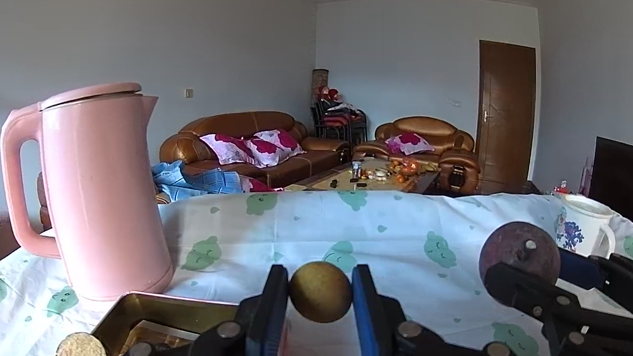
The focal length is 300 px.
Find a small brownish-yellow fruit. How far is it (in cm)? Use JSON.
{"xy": [320, 292], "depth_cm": 11.2}
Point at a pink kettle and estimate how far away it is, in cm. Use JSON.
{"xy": [100, 197], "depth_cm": 22.6}
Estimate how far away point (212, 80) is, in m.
2.853
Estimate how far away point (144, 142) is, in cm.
27.8
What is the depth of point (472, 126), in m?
3.792
